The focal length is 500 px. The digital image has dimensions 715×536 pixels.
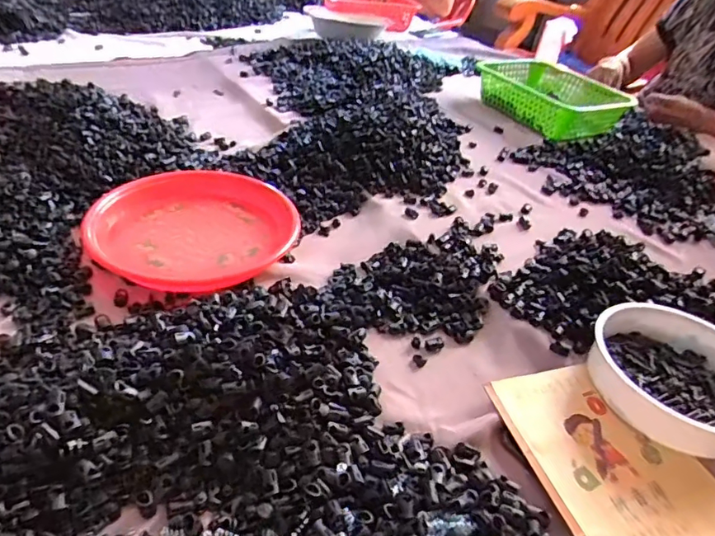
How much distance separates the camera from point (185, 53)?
127.1 centimetres

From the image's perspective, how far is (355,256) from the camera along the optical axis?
2.178 feet

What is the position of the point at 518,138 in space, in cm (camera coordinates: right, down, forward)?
(31.4, -25.3, 99.8)

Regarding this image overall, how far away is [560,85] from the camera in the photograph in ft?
3.904

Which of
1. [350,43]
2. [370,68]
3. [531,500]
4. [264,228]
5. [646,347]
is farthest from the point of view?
[350,43]

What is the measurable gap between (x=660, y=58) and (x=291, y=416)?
4.840 ft

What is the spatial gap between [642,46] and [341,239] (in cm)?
121.7

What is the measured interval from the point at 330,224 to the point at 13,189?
41.1 centimetres

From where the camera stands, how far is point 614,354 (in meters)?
0.543

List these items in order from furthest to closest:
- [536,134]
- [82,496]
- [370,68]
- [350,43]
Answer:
[350,43]
[370,68]
[536,134]
[82,496]

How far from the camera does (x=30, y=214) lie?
2.014 feet

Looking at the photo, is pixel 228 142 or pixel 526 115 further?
pixel 526 115

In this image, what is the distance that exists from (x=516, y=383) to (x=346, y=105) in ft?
2.131

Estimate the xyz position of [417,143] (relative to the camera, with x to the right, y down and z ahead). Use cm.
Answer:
(10.0, -20.8, 84.3)

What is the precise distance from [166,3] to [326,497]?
59.24 inches

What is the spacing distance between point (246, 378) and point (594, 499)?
305mm

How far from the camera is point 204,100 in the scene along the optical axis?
3.422 feet

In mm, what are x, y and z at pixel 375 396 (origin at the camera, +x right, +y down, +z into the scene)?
(17, 121, 474)

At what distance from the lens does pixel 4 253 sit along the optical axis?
54.5 centimetres

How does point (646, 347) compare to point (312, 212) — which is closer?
point (646, 347)

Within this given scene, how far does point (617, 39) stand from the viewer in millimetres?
2412

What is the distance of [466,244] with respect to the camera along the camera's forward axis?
670 mm
